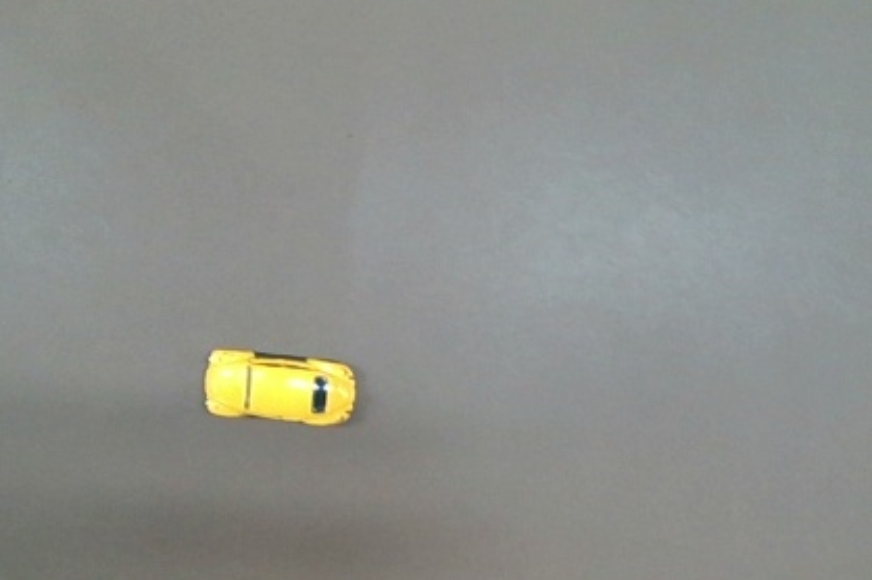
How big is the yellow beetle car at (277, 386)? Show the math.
Real span ~ 10.4 cm
Opposite edges: (204, 380), (356, 394)
Span in pixels = sqrt((356 - 204)**2 + (394 - 380)**2) = 153 px
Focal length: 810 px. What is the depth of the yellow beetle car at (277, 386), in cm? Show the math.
Distance from the camera = focal length * real span / span in pixels = 810 * 10.4 / 153 = 55.1 cm
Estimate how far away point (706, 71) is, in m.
0.55
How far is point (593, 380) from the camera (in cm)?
58.0
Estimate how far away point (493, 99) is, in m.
0.56
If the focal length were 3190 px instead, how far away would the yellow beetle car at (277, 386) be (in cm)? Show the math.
Distance from the camera = focal length * real span / span in pixels = 3190 * 10.4 / 153 = 216.8 cm
